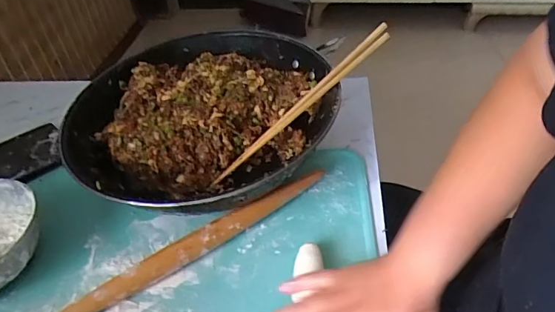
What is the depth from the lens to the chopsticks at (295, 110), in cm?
52.0
